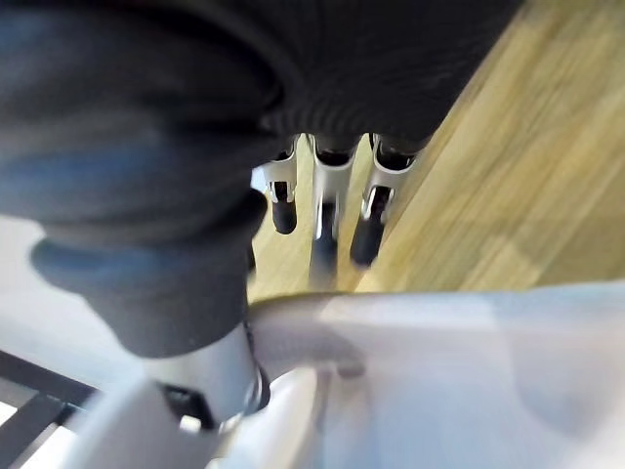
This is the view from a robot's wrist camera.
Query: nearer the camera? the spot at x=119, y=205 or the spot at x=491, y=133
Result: The spot at x=119, y=205.
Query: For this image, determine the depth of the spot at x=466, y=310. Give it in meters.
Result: 0.121 m.
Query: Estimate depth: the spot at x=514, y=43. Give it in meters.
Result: 0.125 m.
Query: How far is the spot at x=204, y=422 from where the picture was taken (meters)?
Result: 0.074 m.
